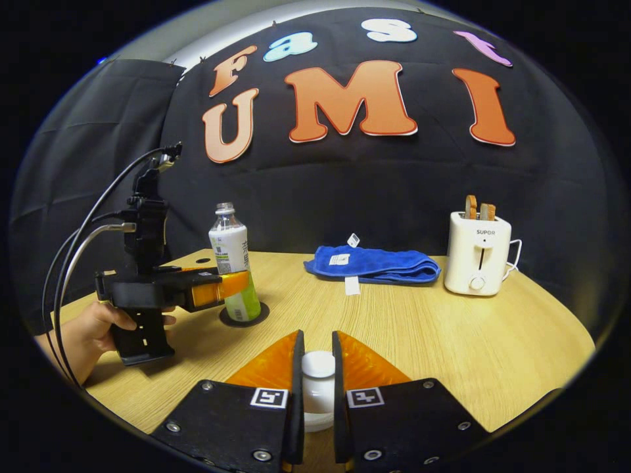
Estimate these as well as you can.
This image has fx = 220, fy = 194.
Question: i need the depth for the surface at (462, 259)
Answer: about 317mm

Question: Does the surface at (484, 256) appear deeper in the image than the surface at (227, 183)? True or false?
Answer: false

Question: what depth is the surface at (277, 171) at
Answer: about 620mm

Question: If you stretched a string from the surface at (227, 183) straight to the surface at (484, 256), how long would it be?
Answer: about 781mm

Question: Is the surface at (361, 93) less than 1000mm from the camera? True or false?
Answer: true

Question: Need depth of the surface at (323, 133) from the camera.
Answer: about 530mm

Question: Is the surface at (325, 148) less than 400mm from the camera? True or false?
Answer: false

